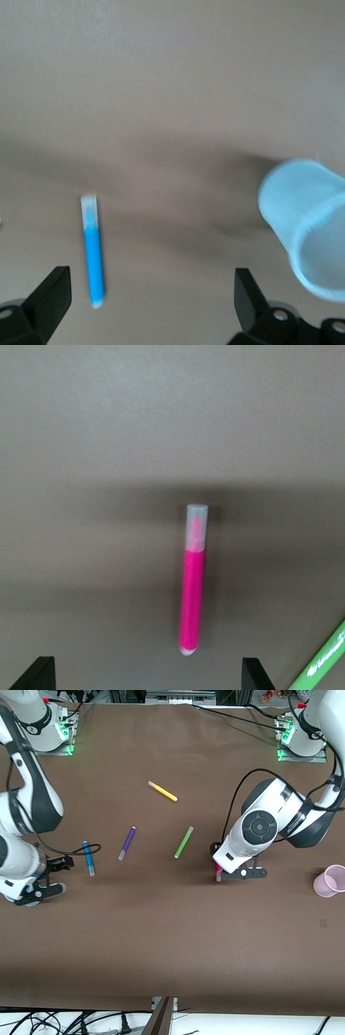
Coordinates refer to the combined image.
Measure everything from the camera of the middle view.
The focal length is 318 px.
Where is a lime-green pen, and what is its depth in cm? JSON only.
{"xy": [331, 652], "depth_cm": 27.1}
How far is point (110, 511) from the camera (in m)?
0.250
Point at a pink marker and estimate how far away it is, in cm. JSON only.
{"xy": [192, 590], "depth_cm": 26.1}
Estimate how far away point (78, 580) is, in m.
0.270
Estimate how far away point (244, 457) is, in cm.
23.5
